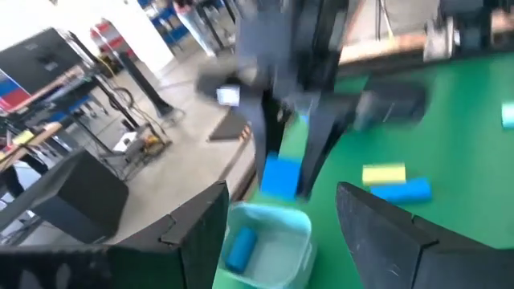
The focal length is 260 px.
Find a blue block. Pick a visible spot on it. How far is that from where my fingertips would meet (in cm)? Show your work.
Where the fingertips would meet: at (283, 192), depth ≈ 11.0 cm
Blue block: at (279, 176), depth ≈ 21.0 cm
Ahead = object depth − fingertip depth = 21.0 − 11.0 = 10.0 cm
Right of the fingertips ≈ 0.7 cm
Down from the fingertips ≈ 0.5 cm
Total distance = √(ahead² + right² + down²) = √(10.0² + 0.7² + 0.5²) = 10.0 cm
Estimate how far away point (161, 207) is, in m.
2.115
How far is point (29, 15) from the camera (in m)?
3.736
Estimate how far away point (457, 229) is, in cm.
30.7
